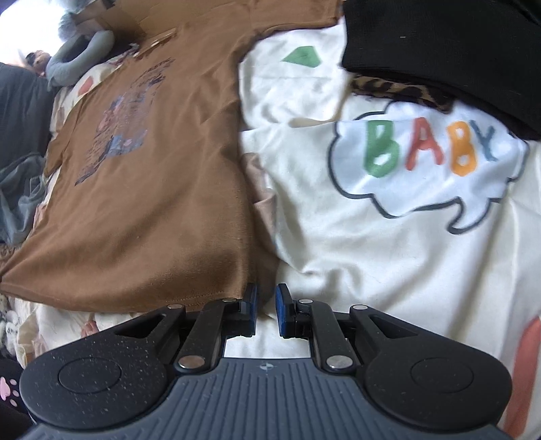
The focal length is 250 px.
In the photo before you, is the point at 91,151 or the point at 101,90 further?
the point at 101,90

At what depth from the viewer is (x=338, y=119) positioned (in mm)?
202

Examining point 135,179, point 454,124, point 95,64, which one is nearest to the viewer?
point 454,124

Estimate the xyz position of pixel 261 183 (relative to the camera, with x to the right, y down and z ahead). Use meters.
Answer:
(-0.004, -0.037, 0.199)

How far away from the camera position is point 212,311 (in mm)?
85

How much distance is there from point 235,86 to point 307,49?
0.346ft

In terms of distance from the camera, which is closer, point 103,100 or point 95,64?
point 103,100

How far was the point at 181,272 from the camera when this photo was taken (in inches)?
6.32

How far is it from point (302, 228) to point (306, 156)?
5.7cm

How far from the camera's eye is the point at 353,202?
17.4 cm

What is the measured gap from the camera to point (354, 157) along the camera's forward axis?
0.180m

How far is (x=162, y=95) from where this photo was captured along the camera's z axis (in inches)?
13.43

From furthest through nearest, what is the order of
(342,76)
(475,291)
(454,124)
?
(342,76), (454,124), (475,291)

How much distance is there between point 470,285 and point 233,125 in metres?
0.245

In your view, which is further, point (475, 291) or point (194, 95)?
point (194, 95)

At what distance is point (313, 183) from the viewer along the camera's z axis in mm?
189

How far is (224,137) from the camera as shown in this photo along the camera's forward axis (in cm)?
22.6

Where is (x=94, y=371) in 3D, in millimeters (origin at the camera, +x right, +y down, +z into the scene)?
(-42, 35, 43)

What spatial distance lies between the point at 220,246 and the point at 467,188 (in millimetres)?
173

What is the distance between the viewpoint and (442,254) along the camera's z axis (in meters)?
0.128

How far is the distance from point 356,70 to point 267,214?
0.166m

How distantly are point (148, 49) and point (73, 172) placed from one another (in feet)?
1.227

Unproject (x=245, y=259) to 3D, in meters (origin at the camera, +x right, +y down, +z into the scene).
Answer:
(-0.013, 0.018, 0.150)
